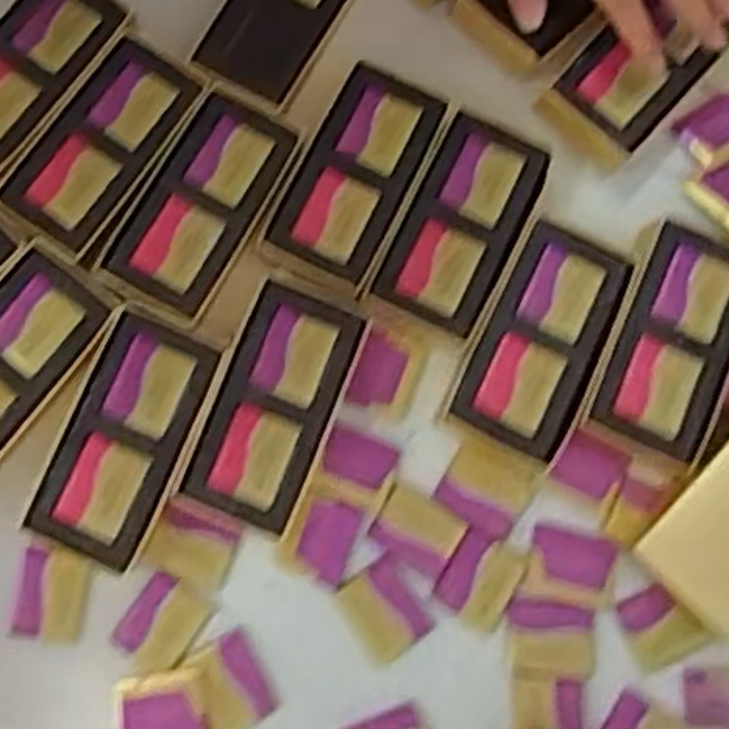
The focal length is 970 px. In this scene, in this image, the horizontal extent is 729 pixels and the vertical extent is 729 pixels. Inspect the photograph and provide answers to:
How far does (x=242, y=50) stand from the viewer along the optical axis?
19.10 inches

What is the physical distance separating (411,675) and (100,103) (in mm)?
313

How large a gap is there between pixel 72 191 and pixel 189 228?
0.062m

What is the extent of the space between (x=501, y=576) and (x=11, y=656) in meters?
0.236

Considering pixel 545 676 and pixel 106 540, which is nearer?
pixel 106 540

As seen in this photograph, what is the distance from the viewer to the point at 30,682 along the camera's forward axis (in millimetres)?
470

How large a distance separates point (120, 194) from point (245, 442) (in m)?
0.135

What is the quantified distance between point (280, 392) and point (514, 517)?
12.8 cm

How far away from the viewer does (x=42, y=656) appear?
473 millimetres

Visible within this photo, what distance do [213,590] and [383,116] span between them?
0.246 m

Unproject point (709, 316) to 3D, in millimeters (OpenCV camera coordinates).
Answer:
(166, -26, 499)

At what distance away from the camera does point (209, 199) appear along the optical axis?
47.0cm

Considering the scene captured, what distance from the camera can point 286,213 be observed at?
1.568 feet

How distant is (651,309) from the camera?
498mm

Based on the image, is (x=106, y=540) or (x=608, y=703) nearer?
(x=106, y=540)

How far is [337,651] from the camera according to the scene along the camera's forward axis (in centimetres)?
48.3

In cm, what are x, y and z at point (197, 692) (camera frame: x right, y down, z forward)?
(-7.8, 14.6, 46.5)

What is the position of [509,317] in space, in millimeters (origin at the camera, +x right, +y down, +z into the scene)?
(69, -25, 485)

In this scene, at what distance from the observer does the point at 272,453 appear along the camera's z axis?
462 millimetres

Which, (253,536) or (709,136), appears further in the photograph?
(709,136)

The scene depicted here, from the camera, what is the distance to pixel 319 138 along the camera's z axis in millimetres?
484
